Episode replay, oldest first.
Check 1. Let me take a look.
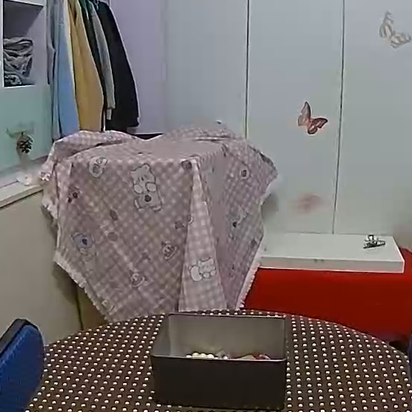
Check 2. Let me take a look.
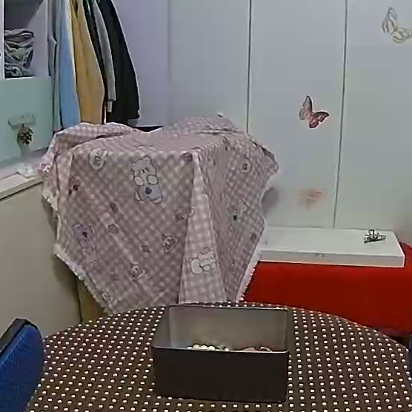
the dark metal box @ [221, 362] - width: 0.14 metres
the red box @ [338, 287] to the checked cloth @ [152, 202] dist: 0.79 metres
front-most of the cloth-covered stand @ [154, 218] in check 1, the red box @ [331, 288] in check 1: The cloth-covered stand
